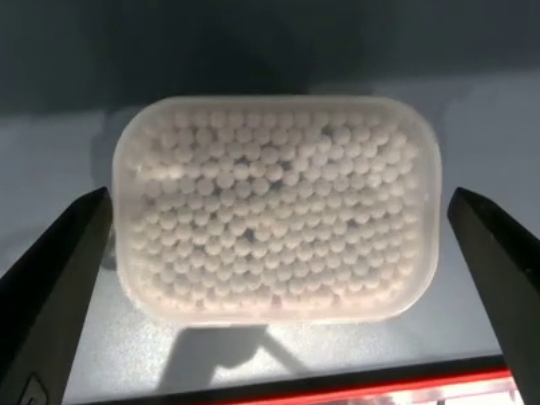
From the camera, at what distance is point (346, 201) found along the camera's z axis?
0.124 meters

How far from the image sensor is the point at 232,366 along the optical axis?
207 mm

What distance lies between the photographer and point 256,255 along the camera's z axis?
4.88 inches

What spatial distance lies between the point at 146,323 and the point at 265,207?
11.0 centimetres

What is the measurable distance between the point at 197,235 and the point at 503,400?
193 millimetres

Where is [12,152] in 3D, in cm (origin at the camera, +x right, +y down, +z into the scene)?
(-11.4, -2.2, 19.1)

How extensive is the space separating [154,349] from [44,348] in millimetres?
125

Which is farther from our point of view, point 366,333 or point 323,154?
point 366,333

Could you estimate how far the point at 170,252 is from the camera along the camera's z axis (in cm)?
12.3

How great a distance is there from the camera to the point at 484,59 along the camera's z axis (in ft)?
0.687

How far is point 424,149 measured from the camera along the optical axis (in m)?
0.124

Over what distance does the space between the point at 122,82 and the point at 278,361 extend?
0.147 metres

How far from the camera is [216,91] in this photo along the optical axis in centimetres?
19.9

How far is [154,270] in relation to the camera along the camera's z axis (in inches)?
4.84

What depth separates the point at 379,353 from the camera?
0.696 ft

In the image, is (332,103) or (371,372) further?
(371,372)

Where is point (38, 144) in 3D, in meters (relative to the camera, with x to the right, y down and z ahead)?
(-0.103, -0.026, 0.192)

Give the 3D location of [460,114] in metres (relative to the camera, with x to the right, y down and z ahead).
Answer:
(0.087, -0.040, 0.209)

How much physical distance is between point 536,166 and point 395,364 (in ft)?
0.375

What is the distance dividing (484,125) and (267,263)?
14.1 centimetres

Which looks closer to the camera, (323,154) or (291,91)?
(323,154)
